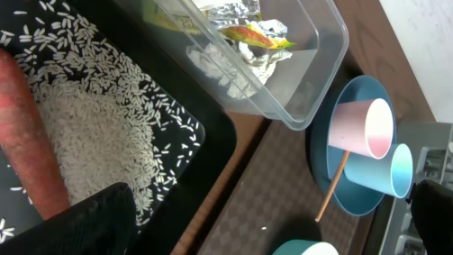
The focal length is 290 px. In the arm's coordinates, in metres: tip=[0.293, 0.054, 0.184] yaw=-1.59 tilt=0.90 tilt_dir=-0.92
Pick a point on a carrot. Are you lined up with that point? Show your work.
Carrot: at (9, 110)
Going straight down, the gripper lands at: (99, 143)
Error right in the image: about -0.056 m
Error up in the image: about 0.026 m
Image right, in the arm's axes = (cos(yaw), sin(yaw)) = (cos(-1.59), sin(-1.59)) = (-0.019, -1.000)
Image up, in the arm's axes = (-sin(yaw), cos(yaw)) = (1.000, -0.019)
Move = error right * image right + error up * image up = -0.056 * (-0.019, -1.000) + 0.026 * (1.000, -0.019) = (0.027, 0.056) m
New position = tip + move = (0.293, 0.054) + (0.027, 0.056) = (0.320, 0.110) m
Distance to move = sqrt(0.027^2 + 0.056^2) = 0.062 m
Lined up (within 0.02 m)? 0.062 >= 0.02, so no
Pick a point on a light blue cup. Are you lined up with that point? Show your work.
Light blue cup: at (383, 174)
Going straight down, the gripper lands at: (99, 143)
Error right in the image: about 0.325 m
Error up in the image: about -0.059 m
Image right, in the arm's axes = (cos(yaw), sin(yaw)) = (cos(-1.59), sin(-1.59)) = (-0.019, -1.000)
Image up, in the arm's axes = (-sin(yaw), cos(yaw)) = (1.000, -0.019)
Move = error right * image right + error up * image up = 0.325 * (-0.019, -1.000) + (-0.059) * (1.000, -0.019) = (-0.065, -0.324) m
New position = tip + move = (0.293, 0.054) + (-0.065, -0.324) = (0.228, -0.270) m
Distance to move = sqrt((-0.065)^2 + (-0.324)^2) = 0.330 m
Lined up (within 0.02 m)? 0.330 >= 0.02, so no
